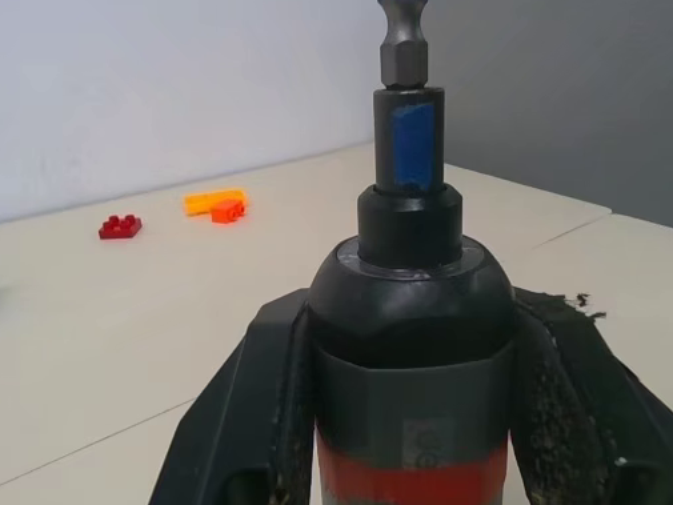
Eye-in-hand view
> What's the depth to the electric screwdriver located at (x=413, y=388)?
7.4 cm.
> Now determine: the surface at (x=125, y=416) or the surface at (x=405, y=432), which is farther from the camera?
The surface at (x=125, y=416).
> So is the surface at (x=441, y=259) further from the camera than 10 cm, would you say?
No.
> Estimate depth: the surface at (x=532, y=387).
7.6 cm.
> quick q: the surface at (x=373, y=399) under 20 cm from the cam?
Yes.
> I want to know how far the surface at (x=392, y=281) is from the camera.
7.6 cm.
